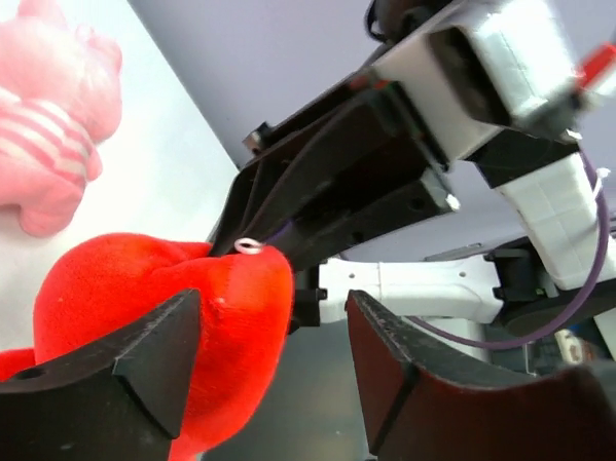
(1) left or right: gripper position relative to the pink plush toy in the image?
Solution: right
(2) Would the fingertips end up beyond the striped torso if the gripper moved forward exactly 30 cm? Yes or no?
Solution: yes
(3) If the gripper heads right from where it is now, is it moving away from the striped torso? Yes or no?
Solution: yes
